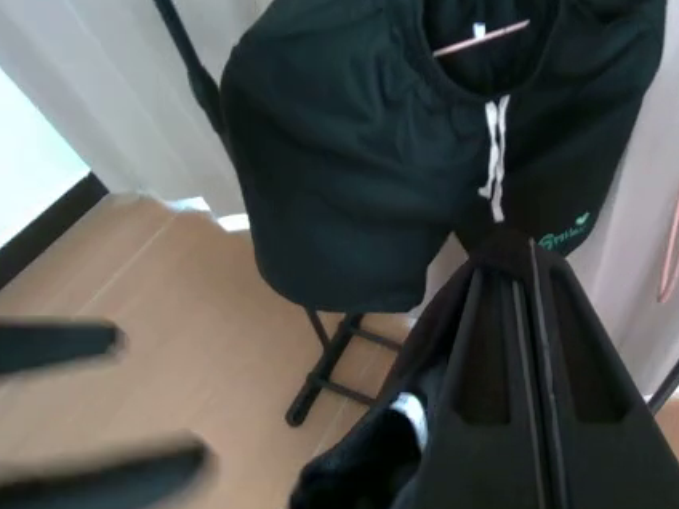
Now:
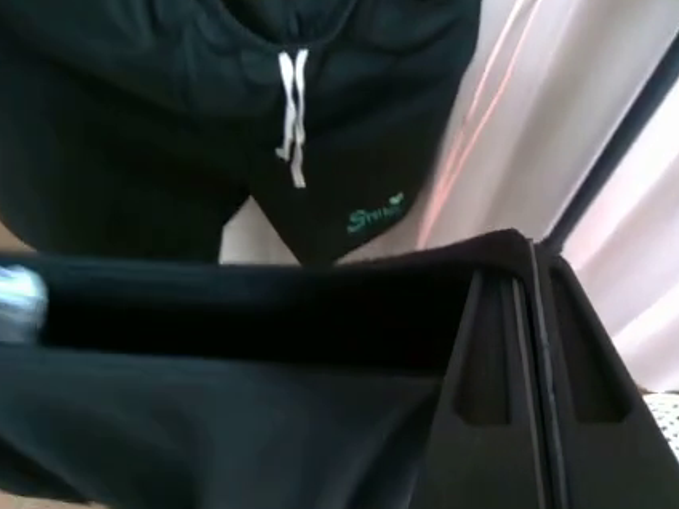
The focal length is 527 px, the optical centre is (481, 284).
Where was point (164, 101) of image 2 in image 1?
[390, 163]
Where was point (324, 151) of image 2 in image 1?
[520, 183]
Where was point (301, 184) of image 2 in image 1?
[500, 218]
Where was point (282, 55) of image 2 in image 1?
[489, 104]
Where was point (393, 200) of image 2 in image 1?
[579, 221]
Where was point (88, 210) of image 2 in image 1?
[329, 263]
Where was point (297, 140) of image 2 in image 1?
[497, 177]
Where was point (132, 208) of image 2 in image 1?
[361, 258]
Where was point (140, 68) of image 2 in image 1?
[373, 138]
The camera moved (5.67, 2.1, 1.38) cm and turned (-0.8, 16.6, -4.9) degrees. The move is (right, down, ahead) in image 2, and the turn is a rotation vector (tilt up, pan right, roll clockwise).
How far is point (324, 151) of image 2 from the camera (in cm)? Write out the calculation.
In image 1: (520, 183)
Lens distortion: small
Without the rotation = (520, 183) rotated by (0.8, -16.6, 4.9) degrees = (375, 170)
Disparity in x = 375 - 324 = 51 px
Pixels from centre = 375 - 481 = -106 px
Depth = (focal length * move right - pixels from centre * move ahead) / disparity = (527 * 5.67 - (-106) * 1.38) / 51 = (2988.09 - (-146.28)) / 51 = 3134.37 / 51 = 61.5 cm
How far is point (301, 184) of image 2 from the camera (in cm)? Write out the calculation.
In image 1: (500, 218)
Lens distortion: small
Without the rotation = (500, 218) rotated by (0.8, -16.6, 4.9) degrees = (351, 204)
Disparity in x = 351 - 301 = 50 px
Pixels from centre = 351 - 481 = -130 px
Depth = (focal length * move right - pixels from centre * move ahead) / disparity = (527 * 5.67 - (-130) * 1.38) / 50 = (2988.09 - (-179.4)) / 50 = 3167.49 / 50 = 63.3 cm
